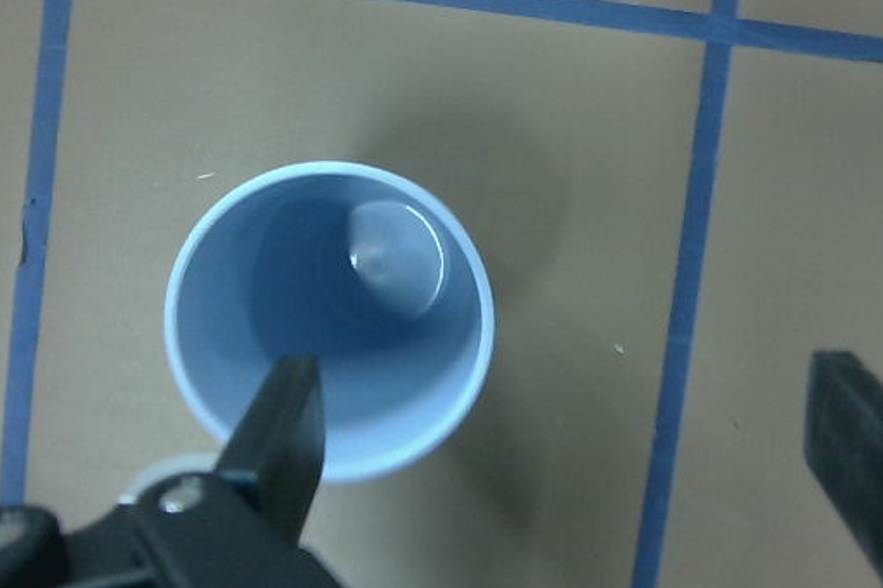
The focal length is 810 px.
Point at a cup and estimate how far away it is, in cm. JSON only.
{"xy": [335, 262], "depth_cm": 29.3}
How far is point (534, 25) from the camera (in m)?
0.290
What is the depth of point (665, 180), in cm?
29.5
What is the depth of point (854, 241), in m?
0.298
